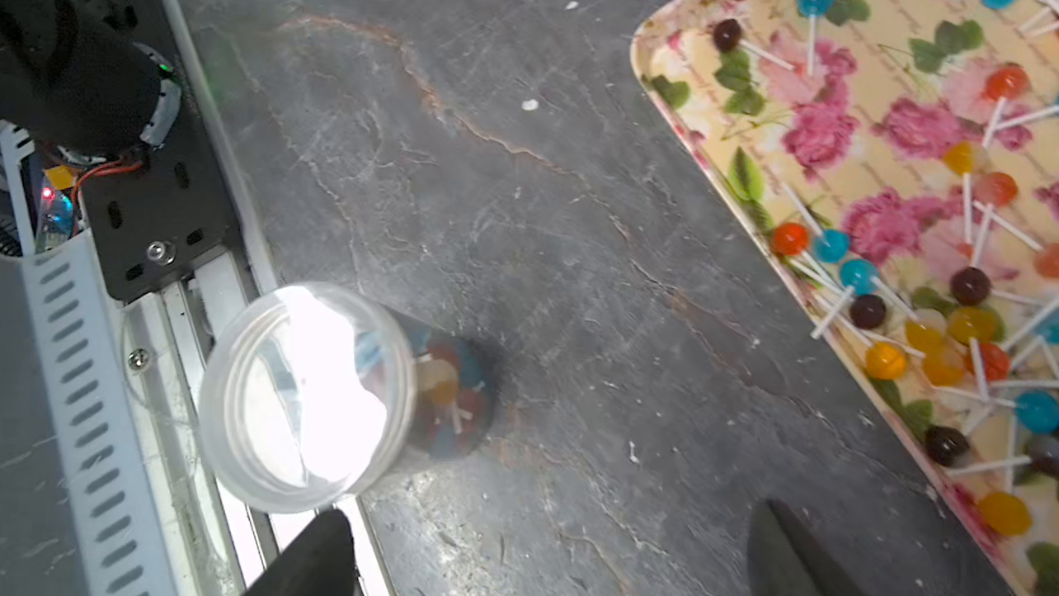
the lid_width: 5.8 cm
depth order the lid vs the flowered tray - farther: the flowered tray
